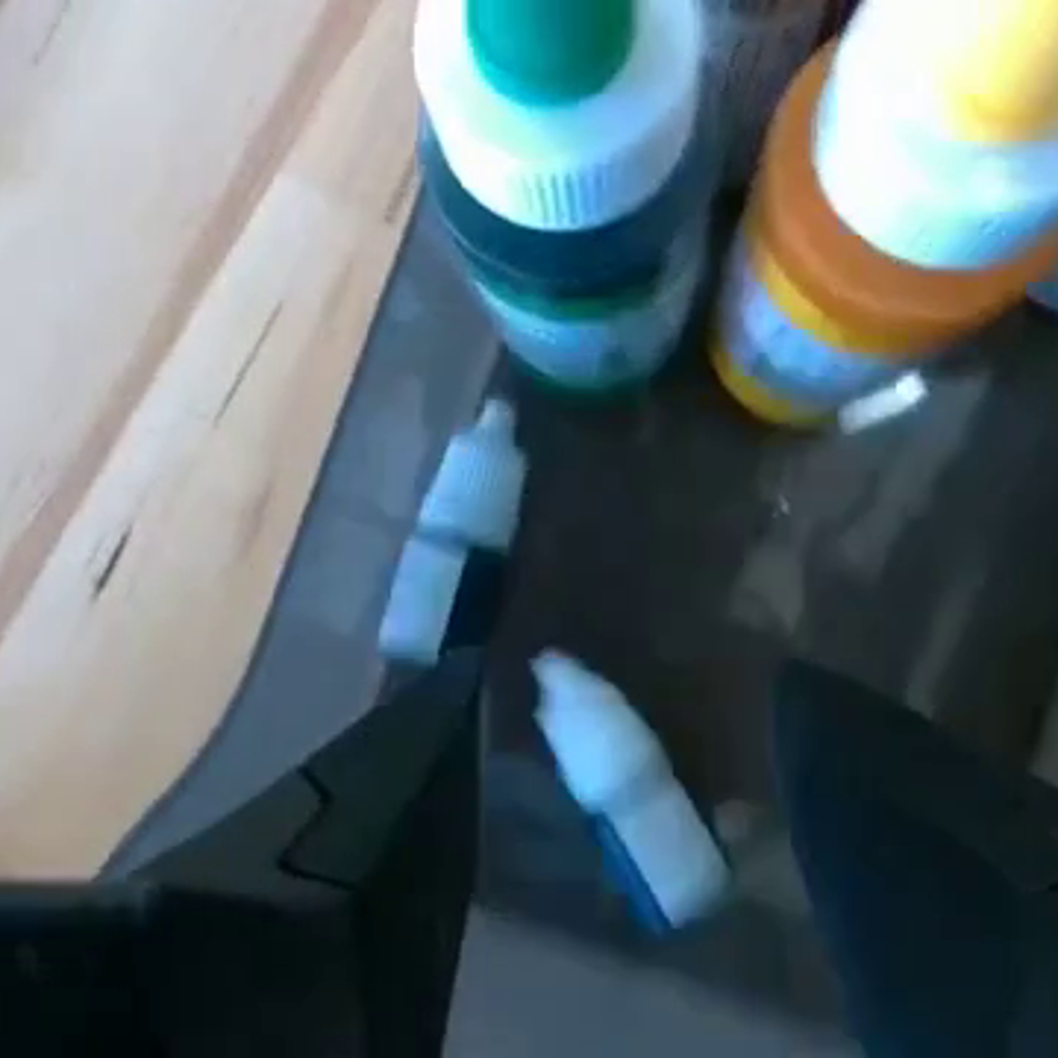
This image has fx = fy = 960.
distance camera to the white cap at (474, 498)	163 mm
